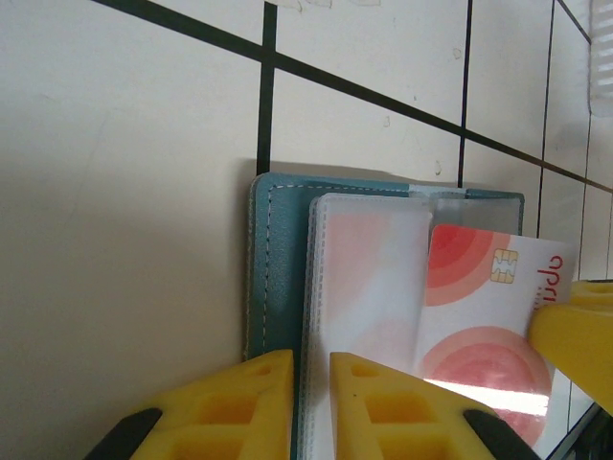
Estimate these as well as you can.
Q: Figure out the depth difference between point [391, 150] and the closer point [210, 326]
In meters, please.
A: Looks like 0.040 metres.
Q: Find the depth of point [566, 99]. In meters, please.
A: The camera is 0.246 metres from point [566, 99].
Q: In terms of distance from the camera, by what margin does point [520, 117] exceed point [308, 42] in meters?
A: Something like 0.098 metres.
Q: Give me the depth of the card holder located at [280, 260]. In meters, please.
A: I'd estimate 0.092 metres.
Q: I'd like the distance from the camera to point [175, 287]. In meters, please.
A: 0.080 metres, roughly.
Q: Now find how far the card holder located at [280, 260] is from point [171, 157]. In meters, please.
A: Straight line: 0.034 metres.
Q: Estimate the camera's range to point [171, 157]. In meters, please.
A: Close to 0.078 metres.
